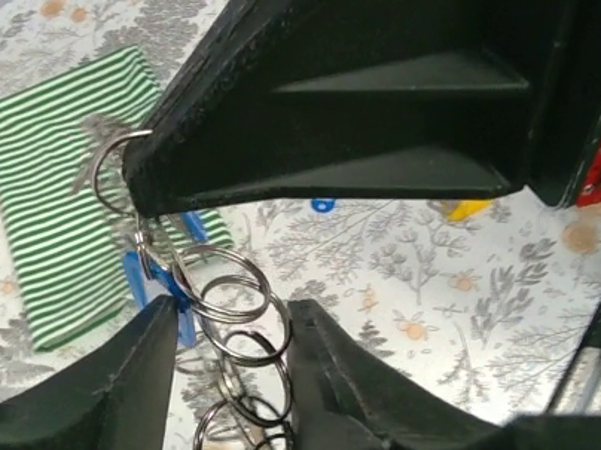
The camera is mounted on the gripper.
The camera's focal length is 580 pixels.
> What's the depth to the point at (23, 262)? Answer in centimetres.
50.4 cm
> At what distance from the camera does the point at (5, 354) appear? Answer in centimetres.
47.9 cm
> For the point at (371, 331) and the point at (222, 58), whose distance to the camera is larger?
the point at (371, 331)
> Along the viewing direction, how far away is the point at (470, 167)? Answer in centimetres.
12.5 cm
